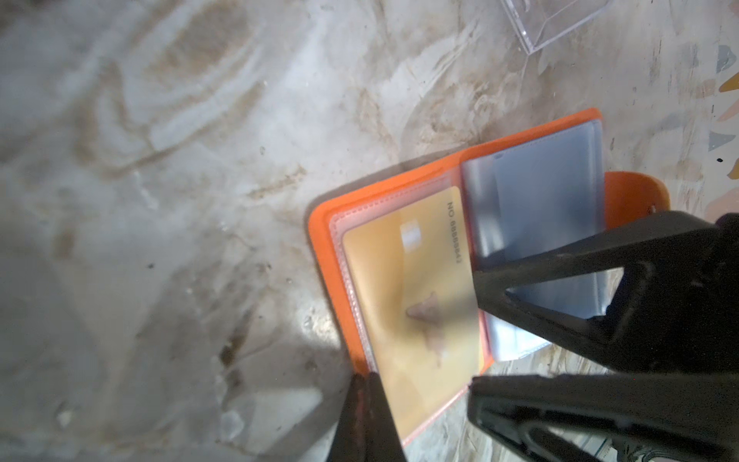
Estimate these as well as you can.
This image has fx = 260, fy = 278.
Next: overall length of the gold credit card seen at (406,252). (in centimeters)
about 8.3 cm
